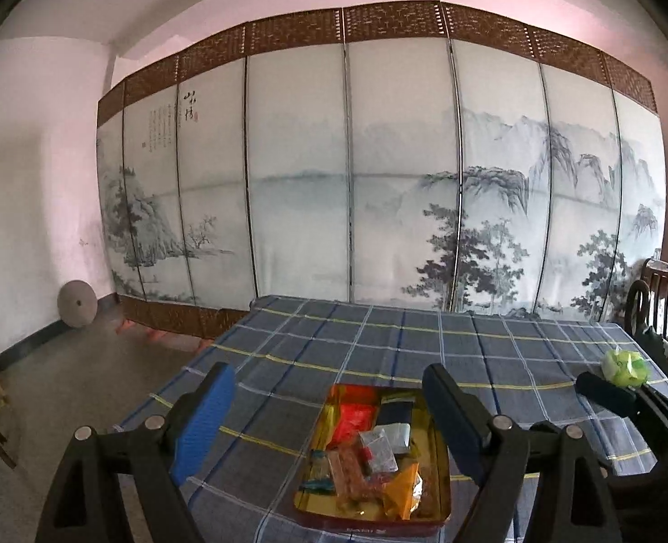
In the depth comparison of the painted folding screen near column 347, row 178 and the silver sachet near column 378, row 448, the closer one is the silver sachet.
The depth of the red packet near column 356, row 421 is 38.1cm.
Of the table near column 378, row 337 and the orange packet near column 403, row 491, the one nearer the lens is the orange packet.
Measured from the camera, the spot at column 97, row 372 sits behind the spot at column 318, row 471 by 101.0cm.
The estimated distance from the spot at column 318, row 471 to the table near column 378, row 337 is 40.8cm.
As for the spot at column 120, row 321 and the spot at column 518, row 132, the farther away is the spot at column 120, row 321.
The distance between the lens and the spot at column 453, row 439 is 7.5cm.
